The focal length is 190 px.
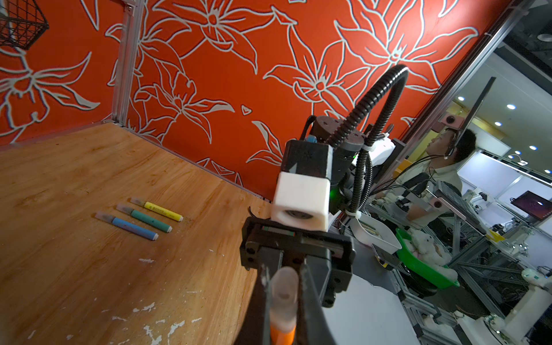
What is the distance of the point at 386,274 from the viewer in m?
0.786

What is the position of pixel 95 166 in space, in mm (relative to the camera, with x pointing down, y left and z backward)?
(3, 508, -529)

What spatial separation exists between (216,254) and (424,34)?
0.859 meters

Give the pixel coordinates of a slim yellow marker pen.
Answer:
(157, 209)

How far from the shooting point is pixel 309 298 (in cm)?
6.9

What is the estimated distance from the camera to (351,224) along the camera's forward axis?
3.013 ft

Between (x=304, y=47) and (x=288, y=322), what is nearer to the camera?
(x=288, y=322)

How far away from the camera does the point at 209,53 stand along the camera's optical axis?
665 mm

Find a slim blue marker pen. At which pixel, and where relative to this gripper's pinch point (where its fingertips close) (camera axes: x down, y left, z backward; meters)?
(126, 226), offset (0.077, 0.350, -0.346)

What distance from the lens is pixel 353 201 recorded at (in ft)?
0.825

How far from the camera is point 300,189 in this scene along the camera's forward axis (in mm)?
108

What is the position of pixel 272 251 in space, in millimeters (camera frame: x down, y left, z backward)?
(64, 7, -155)

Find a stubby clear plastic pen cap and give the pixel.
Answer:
(284, 294)

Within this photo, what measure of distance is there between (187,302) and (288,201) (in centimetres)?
42.0

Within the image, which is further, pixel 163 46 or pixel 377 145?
pixel 163 46

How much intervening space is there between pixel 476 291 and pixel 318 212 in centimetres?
379.0

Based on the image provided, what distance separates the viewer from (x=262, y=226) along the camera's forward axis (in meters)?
0.175

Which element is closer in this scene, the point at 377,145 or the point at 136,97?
the point at 377,145

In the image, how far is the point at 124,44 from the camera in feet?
2.137

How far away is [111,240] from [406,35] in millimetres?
939
